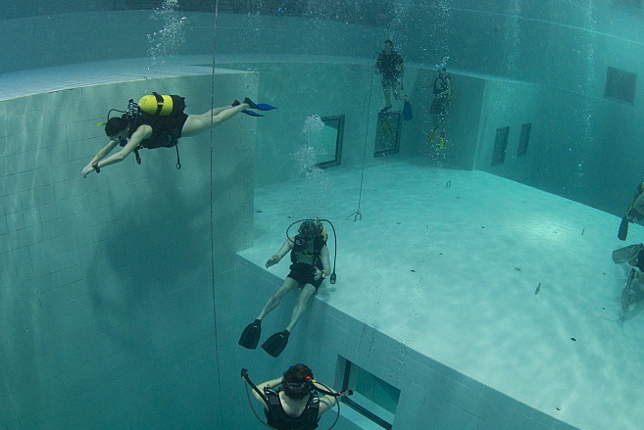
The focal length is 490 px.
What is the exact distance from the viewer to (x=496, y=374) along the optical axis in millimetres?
4042

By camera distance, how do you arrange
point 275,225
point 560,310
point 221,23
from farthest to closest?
point 221,23 → point 275,225 → point 560,310

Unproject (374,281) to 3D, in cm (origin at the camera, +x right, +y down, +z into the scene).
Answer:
(59, 74, 536)

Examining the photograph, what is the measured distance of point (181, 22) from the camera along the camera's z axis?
7371 mm

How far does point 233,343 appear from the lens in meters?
6.02

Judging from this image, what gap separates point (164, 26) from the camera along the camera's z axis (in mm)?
6999

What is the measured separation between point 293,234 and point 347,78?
334 cm

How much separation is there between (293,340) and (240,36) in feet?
17.5

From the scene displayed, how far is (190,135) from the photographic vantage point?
4.24m

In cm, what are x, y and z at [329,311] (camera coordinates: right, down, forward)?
(8, 99, 491)

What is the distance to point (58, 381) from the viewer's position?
4.70 m

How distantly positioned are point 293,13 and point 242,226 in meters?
5.35

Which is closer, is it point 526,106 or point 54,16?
point 54,16

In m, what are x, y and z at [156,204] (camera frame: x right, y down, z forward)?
(-1.69, -0.10, 4.97)

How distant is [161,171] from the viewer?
4.92m

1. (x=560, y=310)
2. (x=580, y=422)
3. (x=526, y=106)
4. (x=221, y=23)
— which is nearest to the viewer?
(x=580, y=422)

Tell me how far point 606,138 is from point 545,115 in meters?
2.00

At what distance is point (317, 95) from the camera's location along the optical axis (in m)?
7.90

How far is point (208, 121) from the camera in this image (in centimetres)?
431

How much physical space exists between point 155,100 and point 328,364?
3117 mm

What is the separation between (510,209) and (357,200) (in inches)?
100

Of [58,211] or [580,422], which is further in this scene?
[58,211]

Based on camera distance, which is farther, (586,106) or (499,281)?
(586,106)
